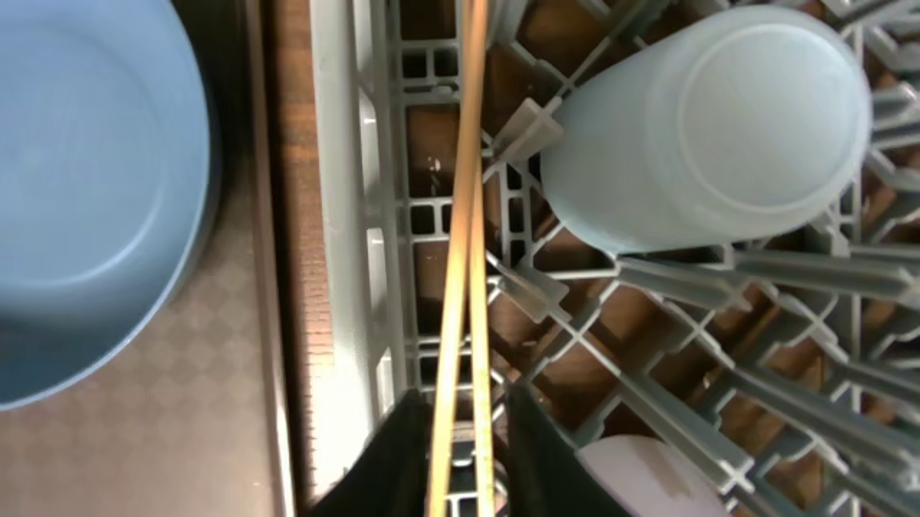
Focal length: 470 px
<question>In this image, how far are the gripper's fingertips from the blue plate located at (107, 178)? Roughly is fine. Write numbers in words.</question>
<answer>Twenty-one centimetres.</answer>
